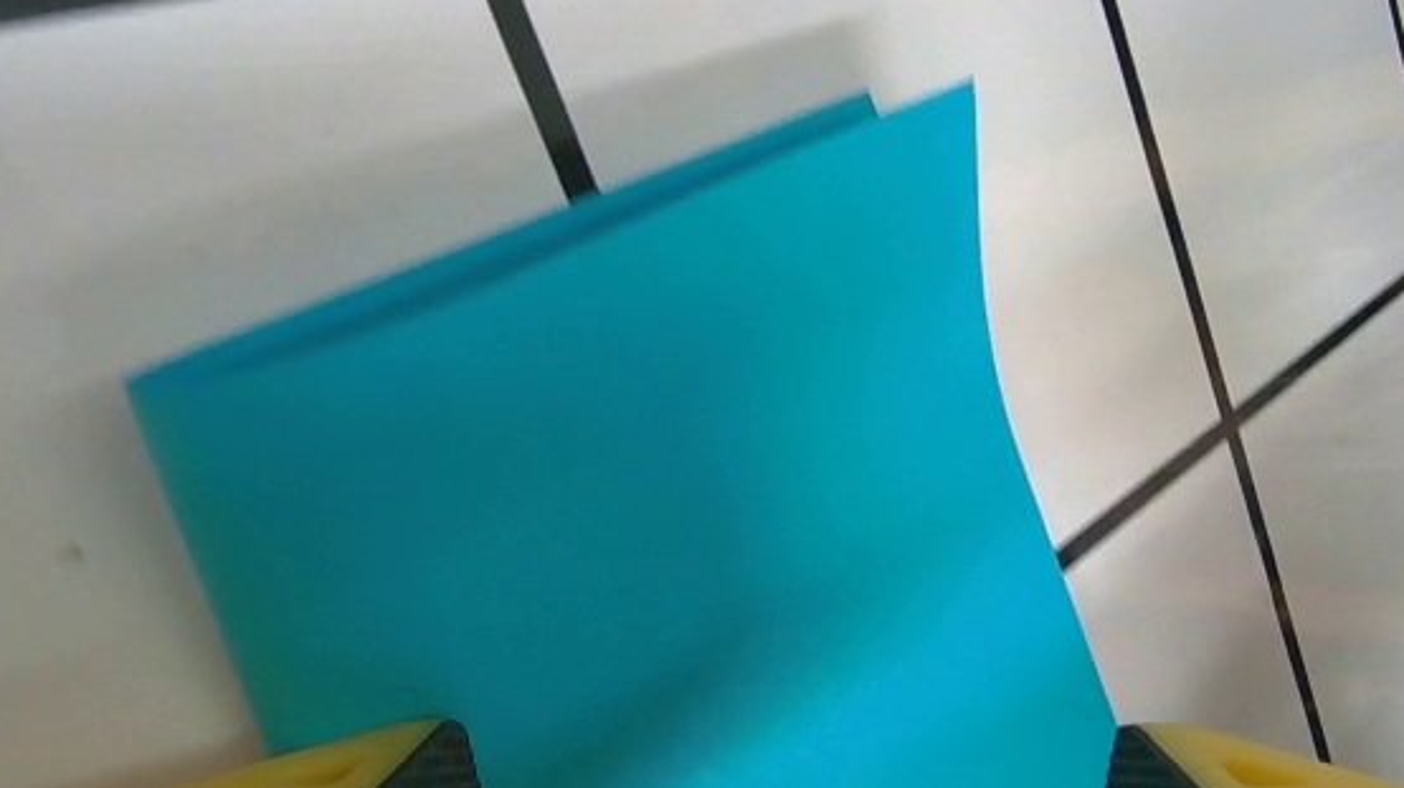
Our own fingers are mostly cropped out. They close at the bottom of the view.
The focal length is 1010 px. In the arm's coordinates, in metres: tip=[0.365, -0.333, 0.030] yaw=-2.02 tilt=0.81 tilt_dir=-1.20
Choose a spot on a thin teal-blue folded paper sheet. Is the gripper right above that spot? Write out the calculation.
Thin teal-blue folded paper sheet: at (655, 551)
Going straight down, the gripper lands at: (681, 727)
Gap right in the picture ≈ -0.004 m
Gap up in the picture ≈ 0.019 m
Picture right, in the arm's axes = (cos(yaw), sin(yaw)) = (cos(-2.02), sin(-2.02)) = (-0.434, -0.901)
Picture up, in the arm's axes = (-sin(yaw), cos(yaw)) = (0.901, -0.434)
Move = gap right * picture right + gap up * picture up = -0.004 * (-0.434, -0.901) + 0.019 * (0.901, -0.434) = (0.019, -0.005) m
Goal = tip + move = (0.365, -0.333) + (0.019, -0.005) = (0.384, -0.338) m
Distance to move = sqrt(0.019^2 + (-0.005)^2) = 0.01965 m
Lined up (within 0.02 m)? 0.01965 < 0.02, so yes
